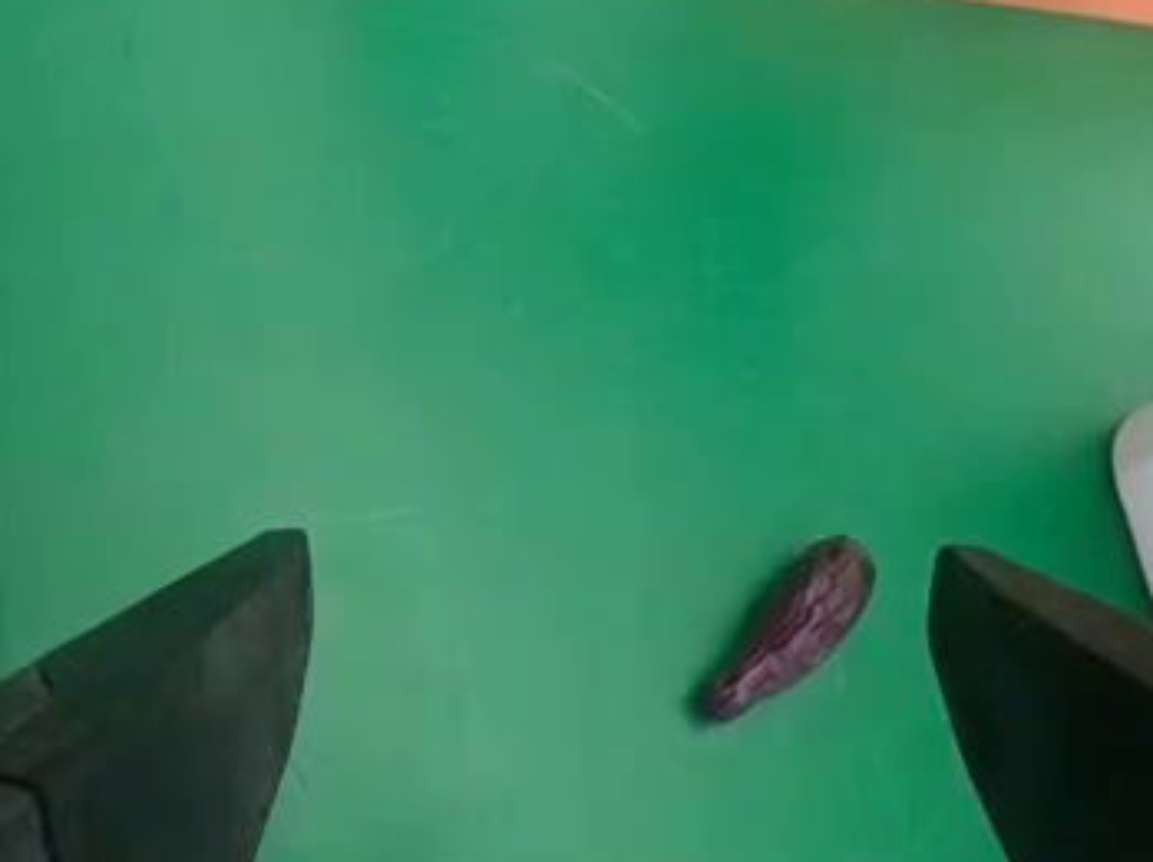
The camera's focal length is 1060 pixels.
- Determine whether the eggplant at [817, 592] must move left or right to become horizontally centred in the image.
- Left
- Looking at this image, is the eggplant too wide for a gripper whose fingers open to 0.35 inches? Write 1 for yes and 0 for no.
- 1
